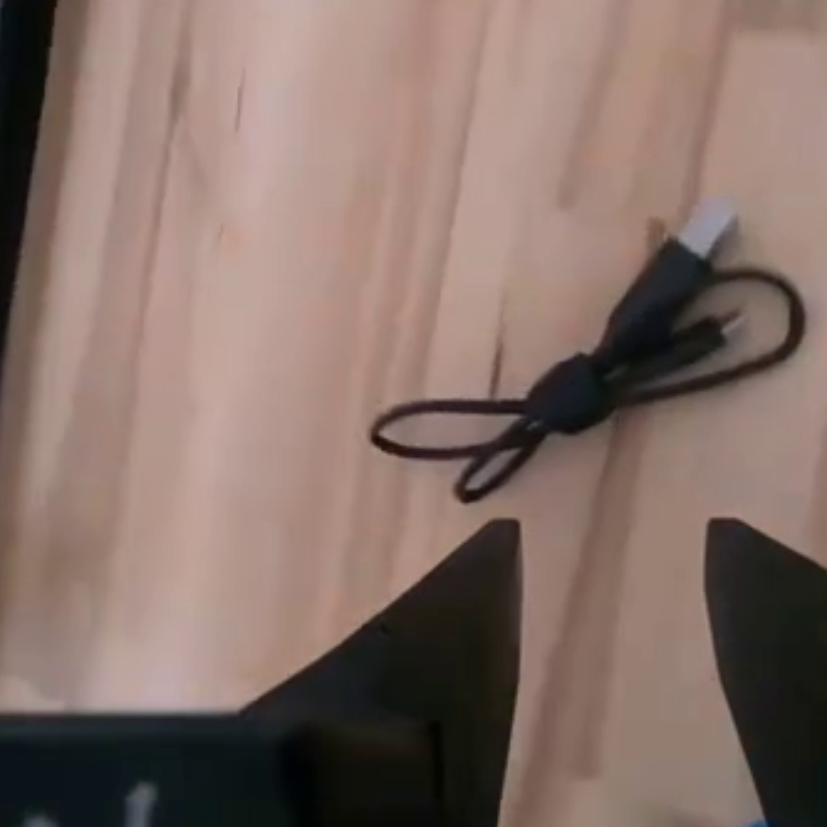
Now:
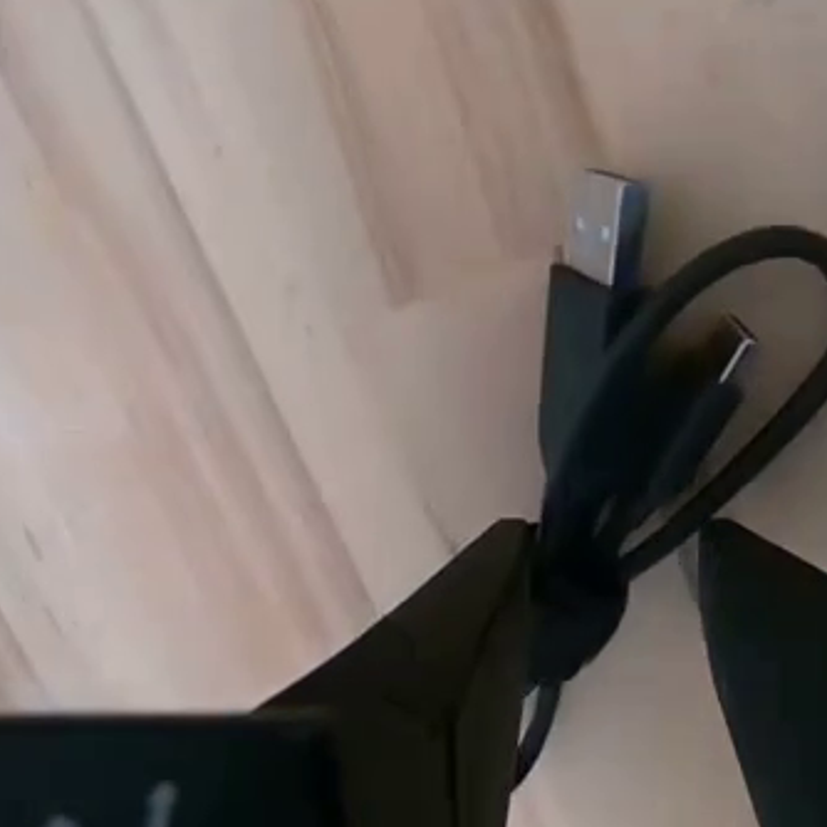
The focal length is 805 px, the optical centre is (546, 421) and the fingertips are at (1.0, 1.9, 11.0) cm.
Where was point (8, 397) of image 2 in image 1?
[281, 148]
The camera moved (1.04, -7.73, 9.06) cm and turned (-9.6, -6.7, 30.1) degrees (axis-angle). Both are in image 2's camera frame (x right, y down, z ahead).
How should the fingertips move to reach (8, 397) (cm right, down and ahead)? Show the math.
Same point in image 1: (281, 148)
Lens distortion: small
With the camera's turn undone = (281, 148) rotated by (9.6, 6.7, -30.1) degrees = (230, 162)
Parallax in y = 162 - 397 = -235 px
Pixels from centre = 162 - 421 = -259 px
Depth = (focal length × move down - pixels from centre × move ahead) / parallax = (805 × (-7.73) - (-259) × 9.06) / (-235) = (-6222.65 - (-2346.54)) / (-235) = -3876.11 / (-235) = 16.5 cm
Right of the camera ≈ -11.2 cm
Down from the camera ≈ -0.5 cm
From the fingertips = (right, down, depth) - fingertips = (-11.2, -0.5, 16.5) - (1.0, 1.9, 11.0) = (-12.2, -2.4, 5.5) cm
Would closing now pinch that exact spot? no
